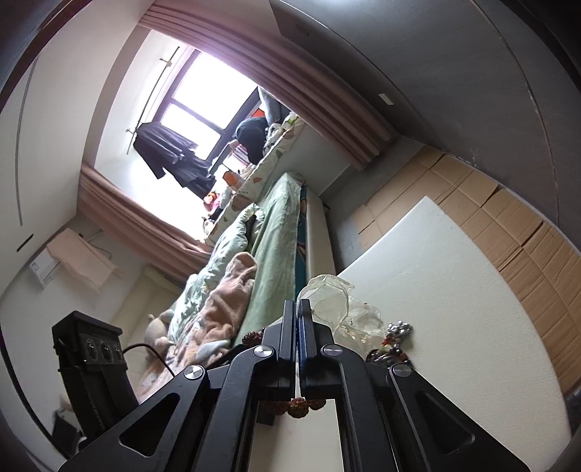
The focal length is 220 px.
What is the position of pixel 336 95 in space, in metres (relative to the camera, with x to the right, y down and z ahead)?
(0.287, -1.048, 1.238)

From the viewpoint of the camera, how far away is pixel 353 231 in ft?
4.165

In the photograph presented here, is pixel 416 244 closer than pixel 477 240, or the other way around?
pixel 416 244

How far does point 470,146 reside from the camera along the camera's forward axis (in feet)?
1.902

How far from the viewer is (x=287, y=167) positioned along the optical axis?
66.52 inches

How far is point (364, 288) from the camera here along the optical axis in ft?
0.971

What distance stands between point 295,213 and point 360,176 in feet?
2.535

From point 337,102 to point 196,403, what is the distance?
5.406ft

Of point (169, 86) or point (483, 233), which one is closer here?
point (483, 233)

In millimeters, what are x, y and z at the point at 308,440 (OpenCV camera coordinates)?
(18, 232, 198)

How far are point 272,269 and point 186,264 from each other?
1867mm

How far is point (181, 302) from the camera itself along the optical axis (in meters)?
1.594

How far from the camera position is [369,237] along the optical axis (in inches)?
43.75

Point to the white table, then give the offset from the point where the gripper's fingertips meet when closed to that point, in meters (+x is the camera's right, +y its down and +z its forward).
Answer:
(454, 291), offset (0.155, 0.003, 0.045)

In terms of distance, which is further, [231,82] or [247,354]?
[231,82]

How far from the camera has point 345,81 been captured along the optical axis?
1226 millimetres

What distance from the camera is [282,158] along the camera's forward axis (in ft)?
5.396

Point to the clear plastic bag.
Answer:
(327, 298)

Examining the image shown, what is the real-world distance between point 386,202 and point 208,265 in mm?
1062
